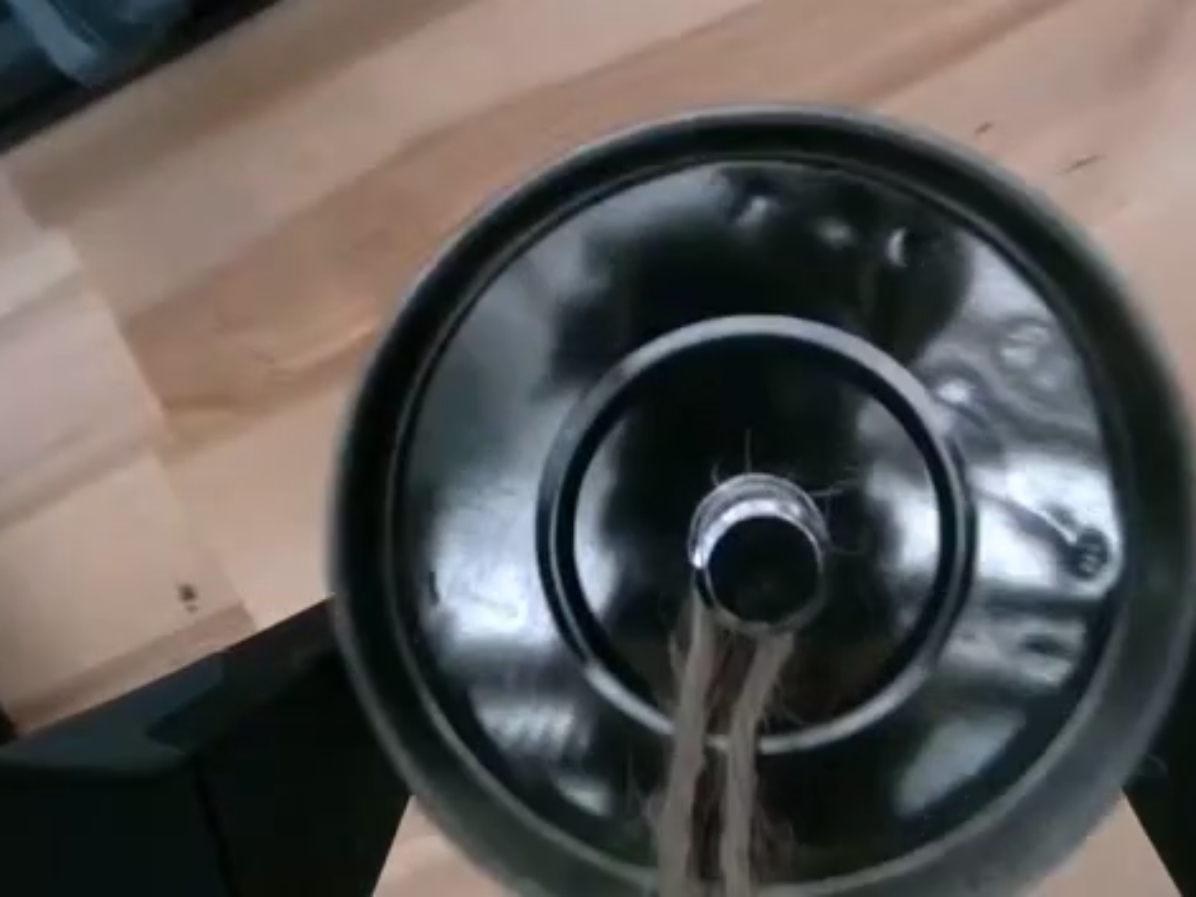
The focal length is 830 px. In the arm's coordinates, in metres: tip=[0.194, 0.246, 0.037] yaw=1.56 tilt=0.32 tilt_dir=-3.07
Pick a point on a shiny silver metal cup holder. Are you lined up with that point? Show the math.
Shiny silver metal cup holder: at (757, 491)
Going straight down, the gripper lands at: (763, 591)
Offset right in the picture ~ -0.003 m
Offset up in the picture ~ 0.017 m
Picture right, in the arm's axes = (cos(yaw), sin(yaw)) = (cos(1.56), sin(1.56)) = (0.011, 1.000)
Picture up, in the arm's axes = (-sin(yaw), cos(yaw)) = (-1.000, 0.011)
Move = offset right * picture right + offset up * picture up = -0.003 * (0.011, 1.000) + 0.017 * (-1.000, 0.011) = (-0.017, -0.003) m
Goal = tip + move = (0.194, 0.246) + (-0.017, -0.003) = (0.177, 0.243) m
Length of the move = sqrt((-0.017)**2 + (-0.003)**2) = 0.017 m
Lined up (within 0.02 m)? 0.017 < 0.02, so yes
